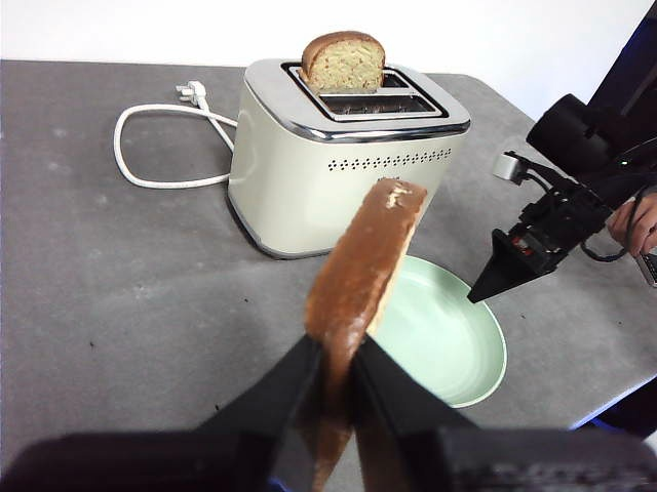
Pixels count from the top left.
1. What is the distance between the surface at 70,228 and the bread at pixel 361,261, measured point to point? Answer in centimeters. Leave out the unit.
47.3
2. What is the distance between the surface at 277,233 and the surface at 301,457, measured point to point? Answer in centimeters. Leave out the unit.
41.6
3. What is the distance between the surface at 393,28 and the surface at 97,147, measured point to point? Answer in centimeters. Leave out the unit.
67.6
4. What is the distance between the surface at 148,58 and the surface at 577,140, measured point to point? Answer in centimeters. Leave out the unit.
68.8
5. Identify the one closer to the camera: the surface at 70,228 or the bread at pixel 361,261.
bread at pixel 361,261
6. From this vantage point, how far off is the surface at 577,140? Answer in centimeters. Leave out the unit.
43.2
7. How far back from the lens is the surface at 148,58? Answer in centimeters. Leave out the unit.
79.5
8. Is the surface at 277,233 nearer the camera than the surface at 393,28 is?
yes
